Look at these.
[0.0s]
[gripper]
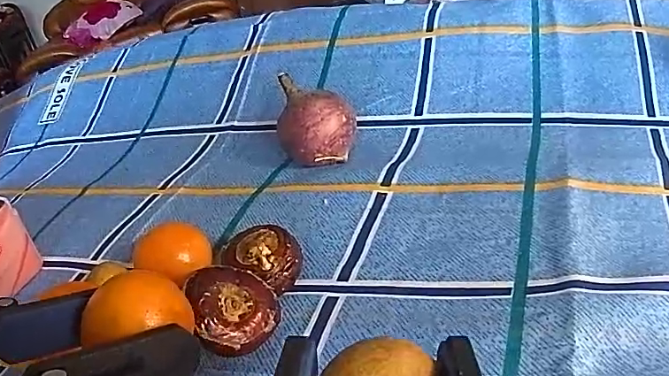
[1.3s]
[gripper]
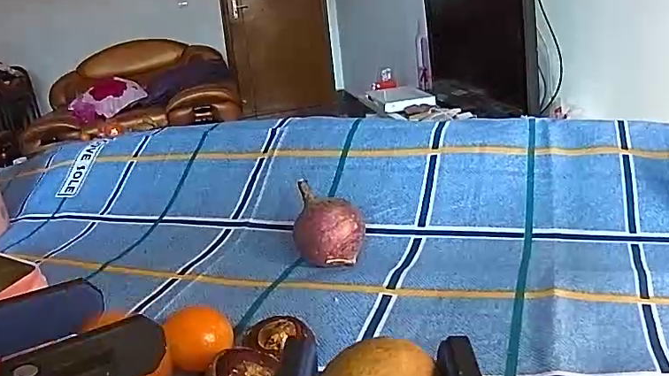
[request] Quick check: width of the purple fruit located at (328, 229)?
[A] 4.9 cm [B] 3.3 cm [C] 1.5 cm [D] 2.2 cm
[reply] A
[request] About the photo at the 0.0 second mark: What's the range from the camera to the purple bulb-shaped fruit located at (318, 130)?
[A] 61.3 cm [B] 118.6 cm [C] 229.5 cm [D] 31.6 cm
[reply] D
